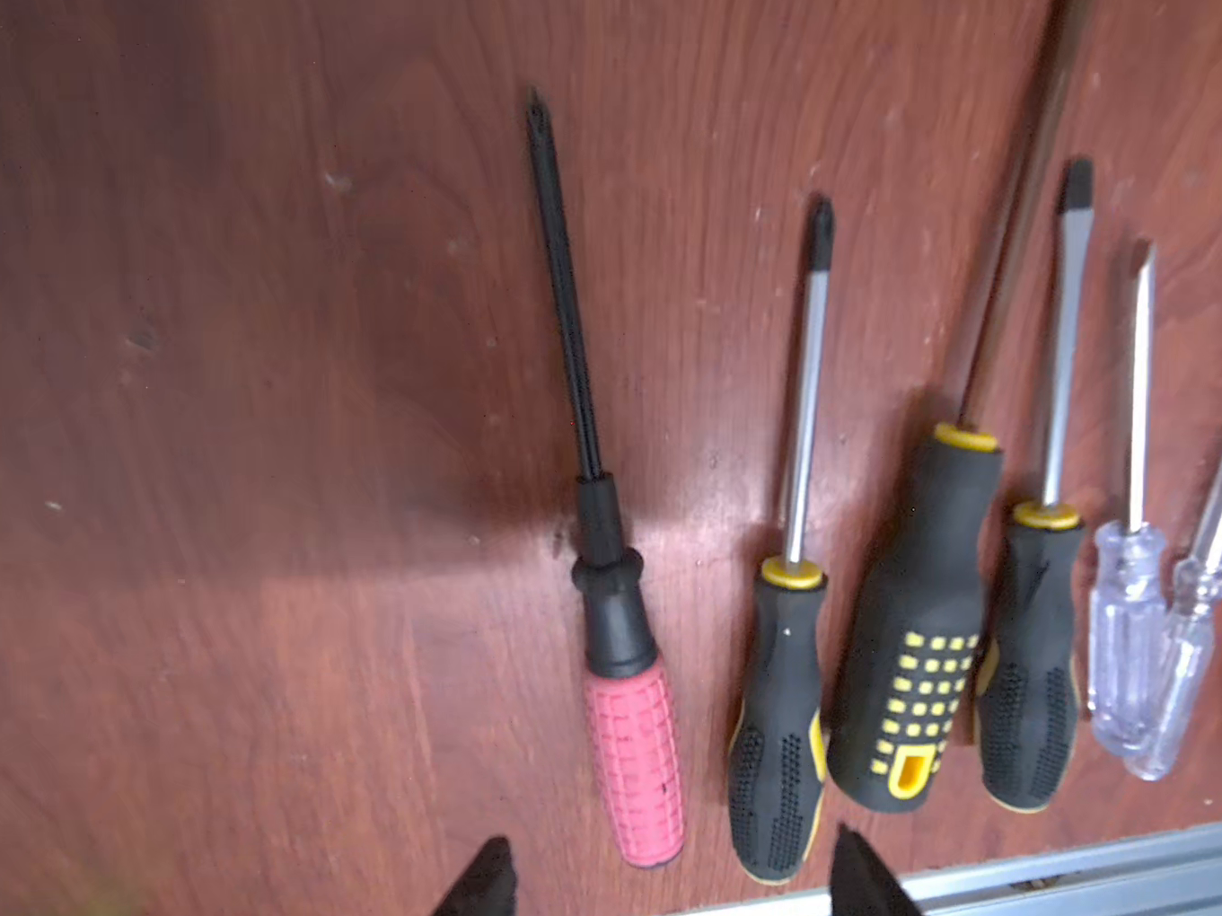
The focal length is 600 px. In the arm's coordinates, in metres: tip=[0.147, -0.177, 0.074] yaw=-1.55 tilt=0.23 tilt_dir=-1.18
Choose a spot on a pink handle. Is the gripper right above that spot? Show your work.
Pink handle: pixel (628, 704)
Going straight down, the gripper lands at: (637, 659)
Gap right in the picture ≈ -0.003 m
Gap up in the picture ≈ -0.010 m
Picture right, in the arm's axes = (cos(yaw), sin(yaw)) = (cos(-1.55), sin(-1.55)) = (0.021, -1.000)
Picture up, in the arm's axes = (-sin(yaw), cos(yaw)) = (1.000, 0.021)
Move = gap right × picture right + gap up × picture up = -0.003 × (0.021, -1.000) + (-0.010) × (1.000, 0.021) = (-0.010, 0.003) m
Target = tip + move = (0.147, -0.177) + (-0.010, 0.003) = (0.137, -0.174) m
Distance to move = √((-0.010)² + 0.003²) = 0.010 m
Lined up (within 0.02 m)? 0.010 < 0.02, so yes
